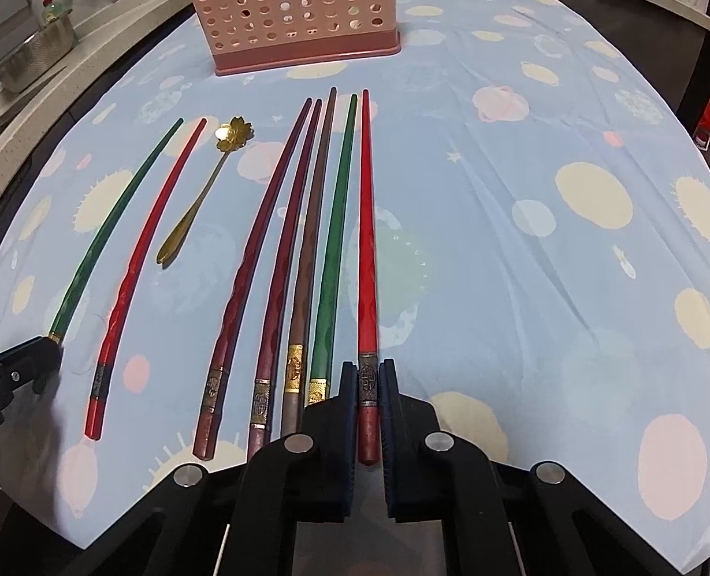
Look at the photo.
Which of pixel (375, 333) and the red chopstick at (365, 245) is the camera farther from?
The red chopstick at (365, 245)
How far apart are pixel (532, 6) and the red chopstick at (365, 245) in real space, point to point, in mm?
491 mm
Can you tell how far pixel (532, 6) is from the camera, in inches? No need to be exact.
14 in
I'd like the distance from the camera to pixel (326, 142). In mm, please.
211 mm
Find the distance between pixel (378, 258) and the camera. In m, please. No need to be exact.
0.16 m
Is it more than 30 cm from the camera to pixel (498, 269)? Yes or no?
No
